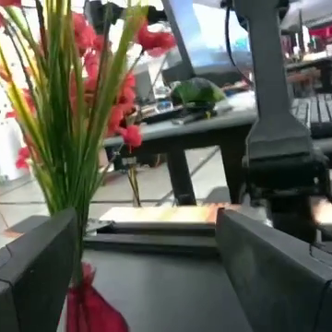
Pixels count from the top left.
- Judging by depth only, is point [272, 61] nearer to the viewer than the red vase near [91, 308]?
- No
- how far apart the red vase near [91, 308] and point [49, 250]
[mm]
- 226 millimeters
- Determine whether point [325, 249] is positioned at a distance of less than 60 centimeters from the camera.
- Yes
